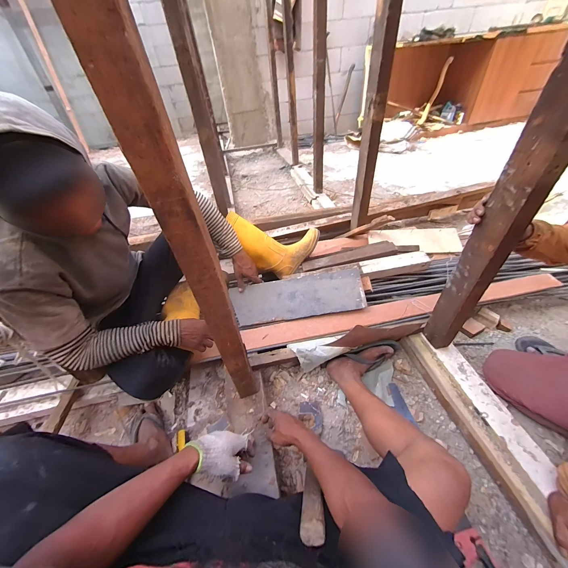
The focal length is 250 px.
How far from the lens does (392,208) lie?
1267mm

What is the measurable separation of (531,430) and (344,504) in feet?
2.193

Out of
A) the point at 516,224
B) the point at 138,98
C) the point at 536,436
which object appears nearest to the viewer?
the point at 138,98

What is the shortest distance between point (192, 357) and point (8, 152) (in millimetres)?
620

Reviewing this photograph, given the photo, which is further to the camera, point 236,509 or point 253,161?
point 253,161

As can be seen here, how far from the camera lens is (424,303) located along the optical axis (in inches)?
34.69

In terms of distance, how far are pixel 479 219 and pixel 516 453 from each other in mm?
577

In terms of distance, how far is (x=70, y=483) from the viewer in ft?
1.303

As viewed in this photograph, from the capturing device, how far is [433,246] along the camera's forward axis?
1.106 meters

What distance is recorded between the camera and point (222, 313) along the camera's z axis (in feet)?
1.561

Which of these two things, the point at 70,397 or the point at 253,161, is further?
the point at 253,161

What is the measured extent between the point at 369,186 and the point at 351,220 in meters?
0.199

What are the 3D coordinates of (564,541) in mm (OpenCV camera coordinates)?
(557, 512, 491)

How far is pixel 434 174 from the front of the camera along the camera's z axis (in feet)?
6.421

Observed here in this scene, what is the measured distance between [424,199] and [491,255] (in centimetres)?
85.2

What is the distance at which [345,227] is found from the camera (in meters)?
1.301

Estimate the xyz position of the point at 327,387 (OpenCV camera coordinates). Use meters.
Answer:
(0.146, 0.348, 0.834)

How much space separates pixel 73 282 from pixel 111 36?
554mm

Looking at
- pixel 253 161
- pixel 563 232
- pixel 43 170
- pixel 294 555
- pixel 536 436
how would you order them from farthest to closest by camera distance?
pixel 253 161 → pixel 536 436 → pixel 563 232 → pixel 43 170 → pixel 294 555

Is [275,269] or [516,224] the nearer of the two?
[516,224]

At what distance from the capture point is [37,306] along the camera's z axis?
1.783 ft

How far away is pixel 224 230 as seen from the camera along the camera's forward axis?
878 mm

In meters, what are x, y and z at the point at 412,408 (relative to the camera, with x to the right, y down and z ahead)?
(0.396, 0.383, 0.762)
